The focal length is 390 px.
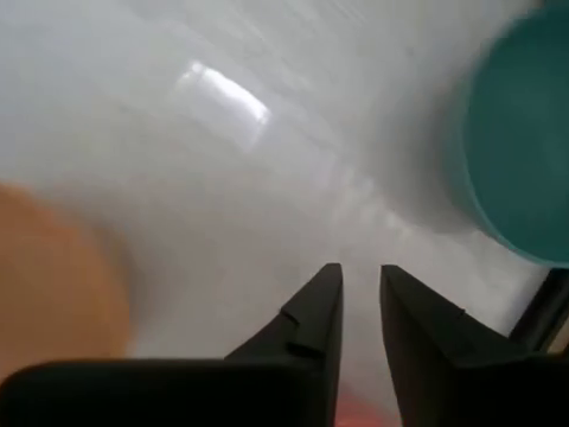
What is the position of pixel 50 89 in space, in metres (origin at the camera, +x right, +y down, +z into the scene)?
(-0.154, -0.082, 0.269)

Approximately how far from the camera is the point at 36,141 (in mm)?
270

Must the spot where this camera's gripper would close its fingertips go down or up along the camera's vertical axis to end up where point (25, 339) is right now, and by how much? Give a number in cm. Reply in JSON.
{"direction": "down", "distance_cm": 5.8}

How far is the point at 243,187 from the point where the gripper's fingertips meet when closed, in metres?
0.182

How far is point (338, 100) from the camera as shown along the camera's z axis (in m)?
0.280

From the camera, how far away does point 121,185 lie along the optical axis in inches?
10.76

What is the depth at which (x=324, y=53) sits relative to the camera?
27.8 centimetres

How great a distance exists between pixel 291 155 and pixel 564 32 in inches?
7.93

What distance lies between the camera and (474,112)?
10.62 inches

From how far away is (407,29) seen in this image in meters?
0.281

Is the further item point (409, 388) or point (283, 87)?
point (283, 87)

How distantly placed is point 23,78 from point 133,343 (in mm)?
191

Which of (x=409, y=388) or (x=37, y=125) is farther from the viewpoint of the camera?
(x=37, y=125)

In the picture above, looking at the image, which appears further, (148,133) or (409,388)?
(148,133)

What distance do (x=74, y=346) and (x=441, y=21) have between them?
0.341 metres

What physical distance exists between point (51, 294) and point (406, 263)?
0.237 m

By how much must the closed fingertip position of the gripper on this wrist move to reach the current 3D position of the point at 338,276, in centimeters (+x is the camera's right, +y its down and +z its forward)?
(-0.8, -0.3, -1.4)

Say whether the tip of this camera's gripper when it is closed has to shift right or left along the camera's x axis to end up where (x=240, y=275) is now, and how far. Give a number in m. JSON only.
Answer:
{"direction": "left", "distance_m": 0.053}

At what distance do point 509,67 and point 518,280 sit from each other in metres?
0.166

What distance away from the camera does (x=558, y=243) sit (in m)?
0.244

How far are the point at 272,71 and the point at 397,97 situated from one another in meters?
0.095

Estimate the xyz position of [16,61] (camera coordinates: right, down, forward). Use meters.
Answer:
(-0.174, -0.100, 0.268)

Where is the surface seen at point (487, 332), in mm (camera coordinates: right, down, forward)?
(35, 20, 62)

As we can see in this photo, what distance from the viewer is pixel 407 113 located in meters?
0.283

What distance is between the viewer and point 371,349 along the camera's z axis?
28.6cm
